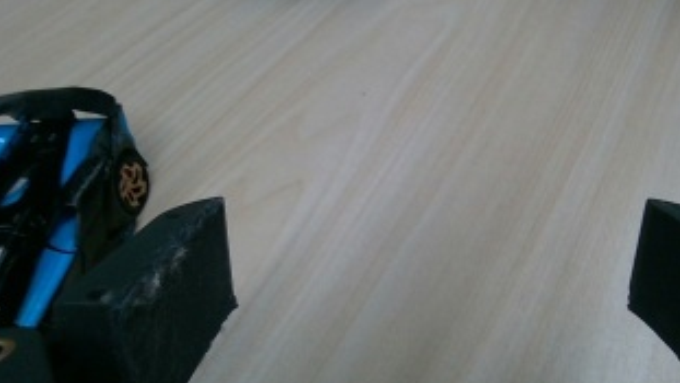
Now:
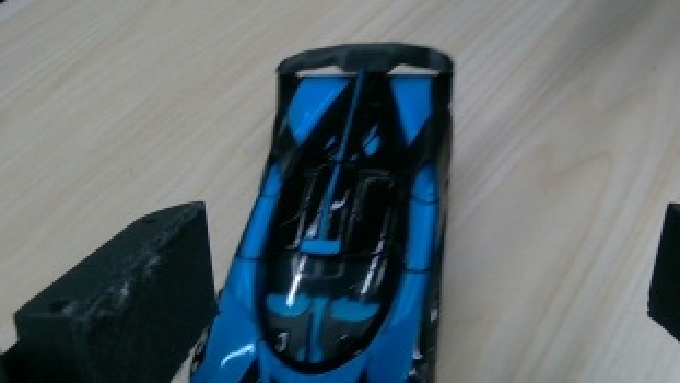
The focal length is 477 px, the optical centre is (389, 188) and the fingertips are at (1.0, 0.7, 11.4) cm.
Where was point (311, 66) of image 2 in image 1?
out of view
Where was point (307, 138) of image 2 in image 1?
out of view
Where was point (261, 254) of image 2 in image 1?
out of view
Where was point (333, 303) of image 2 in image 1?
out of view
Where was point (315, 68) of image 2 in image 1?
out of view
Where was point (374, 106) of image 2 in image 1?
[40, 153]
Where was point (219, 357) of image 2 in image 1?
out of view
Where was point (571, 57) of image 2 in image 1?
[291, 89]
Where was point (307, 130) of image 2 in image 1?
out of view
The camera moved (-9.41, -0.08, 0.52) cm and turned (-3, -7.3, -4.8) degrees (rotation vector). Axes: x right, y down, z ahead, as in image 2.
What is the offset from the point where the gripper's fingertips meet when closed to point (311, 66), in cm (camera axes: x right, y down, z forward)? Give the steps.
In image 1: out of view, so can't triangulate
Estimated depth ≈ 18.3 cm
Right of the camera = (x - centre x) · depth / focal length = (311 - 389) · 18.3 / 477 = -3.0 cm
Down from the camera = (y - centre y) · depth / focal length = (66 - 188) · 18.3 / 477 = -4.7 cm
Offset = (right, down, depth) - fingertips = (-3.0, -4.7, 18.3) - (1.0, 0.7, 11.4) = (-4.0, -5.4, 6.9) cm
Would the fingertips close on that exact spot? no
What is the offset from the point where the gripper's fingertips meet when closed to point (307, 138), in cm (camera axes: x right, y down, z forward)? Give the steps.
In image 1: out of view, so can't triangulate
Estimated depth ≈ 16.6 cm
Right of the camera = (x - centre x) · depth / focal length = (307 - 389) · 16.6 / 477 = -2.9 cm
Down from the camera = (y - centre y) · depth / focal length = (138 - 188) · 16.6 / 477 = -1.7 cm
Offset = (right, down, depth) - fingertips = (-2.9, -1.7, 16.6) - (1.0, 0.7, 11.4) = (-3.9, -2.4, 5.2) cm
Would the fingertips close on that exact spot? no
